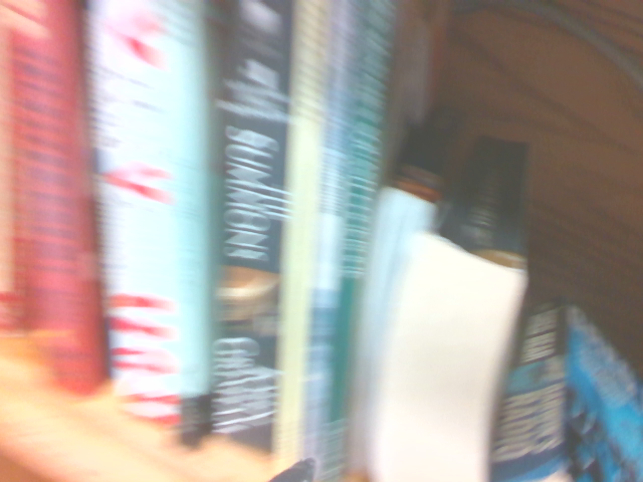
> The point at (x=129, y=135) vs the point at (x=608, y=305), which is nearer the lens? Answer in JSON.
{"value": "point at (x=129, y=135)"}
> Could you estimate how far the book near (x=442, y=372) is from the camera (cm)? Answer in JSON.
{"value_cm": 20.0}
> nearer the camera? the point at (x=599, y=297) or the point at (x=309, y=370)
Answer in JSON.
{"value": "point at (x=309, y=370)"}
